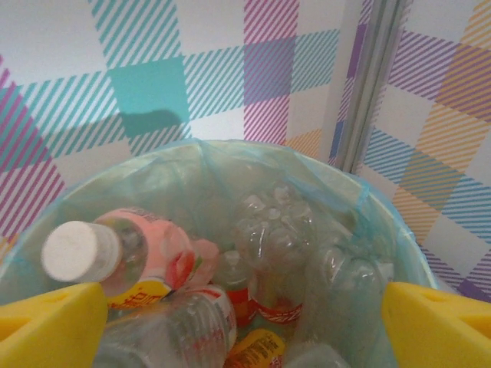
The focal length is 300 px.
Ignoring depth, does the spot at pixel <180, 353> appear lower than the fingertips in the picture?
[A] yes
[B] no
[A]
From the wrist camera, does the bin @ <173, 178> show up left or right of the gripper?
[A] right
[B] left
[B]
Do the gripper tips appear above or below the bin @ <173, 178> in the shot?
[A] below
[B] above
[A]
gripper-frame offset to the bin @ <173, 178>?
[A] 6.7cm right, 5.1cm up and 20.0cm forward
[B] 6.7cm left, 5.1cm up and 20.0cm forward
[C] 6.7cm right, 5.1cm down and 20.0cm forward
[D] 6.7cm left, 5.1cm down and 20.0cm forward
[D]
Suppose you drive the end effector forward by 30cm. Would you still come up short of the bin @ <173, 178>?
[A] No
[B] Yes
[A]
